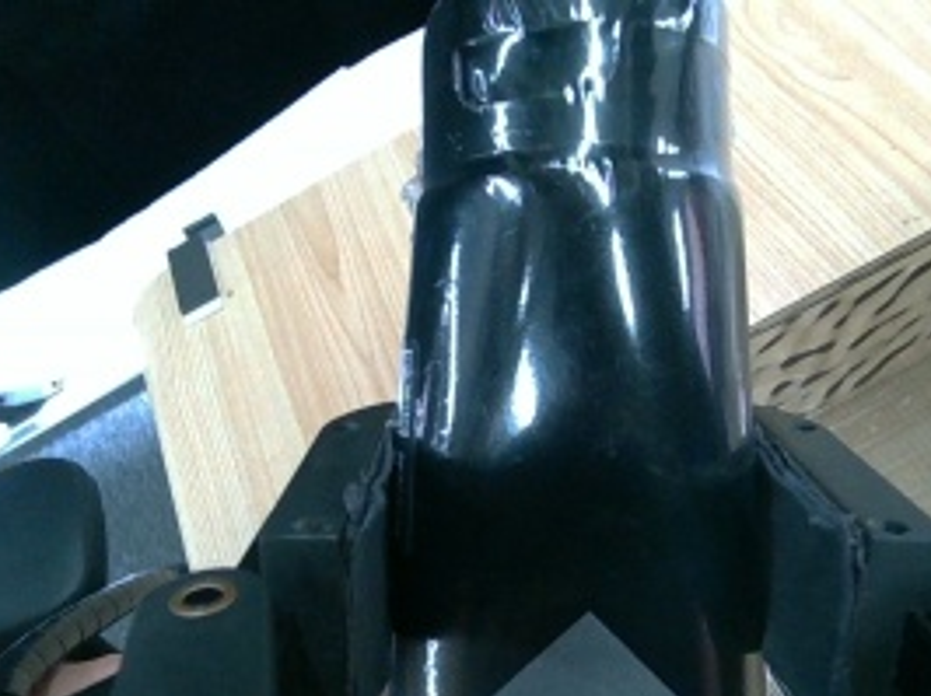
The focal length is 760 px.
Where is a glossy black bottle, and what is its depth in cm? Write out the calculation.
Position in the image: (572, 498)
Endpoints: (400, 419), (750, 419)
Apparent size = 750 − 400 = 350 px
True size ≈ 4.0 cm
Depth = focal length × true size / apparent size = 760 × 4.0 / 350 = 8.7 cm
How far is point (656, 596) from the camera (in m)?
0.079
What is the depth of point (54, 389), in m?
1.269
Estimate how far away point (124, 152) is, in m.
1.113
